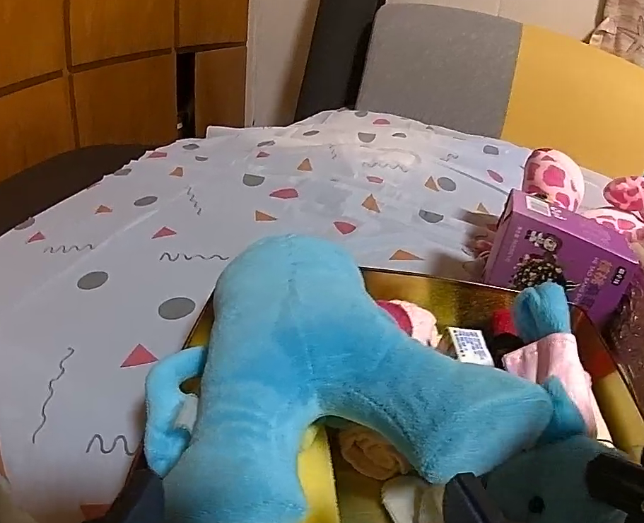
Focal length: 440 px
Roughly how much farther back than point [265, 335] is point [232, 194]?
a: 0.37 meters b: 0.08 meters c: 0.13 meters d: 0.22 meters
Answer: a
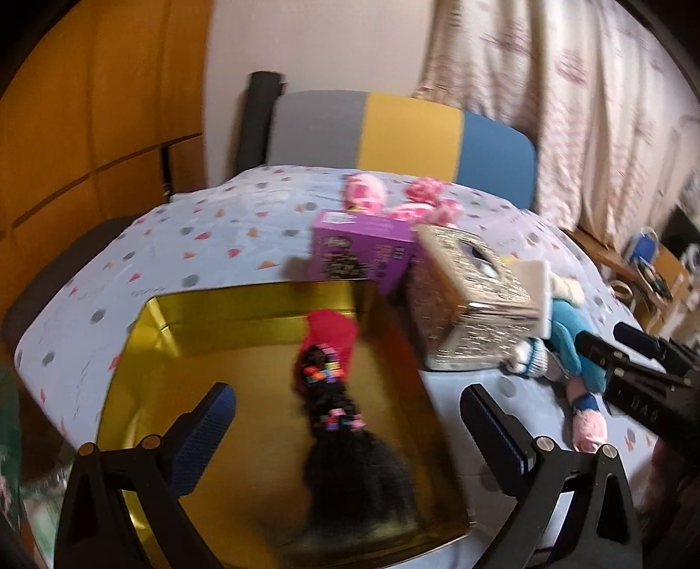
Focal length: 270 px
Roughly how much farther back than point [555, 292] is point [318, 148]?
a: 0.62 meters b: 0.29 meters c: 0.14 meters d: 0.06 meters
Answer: a
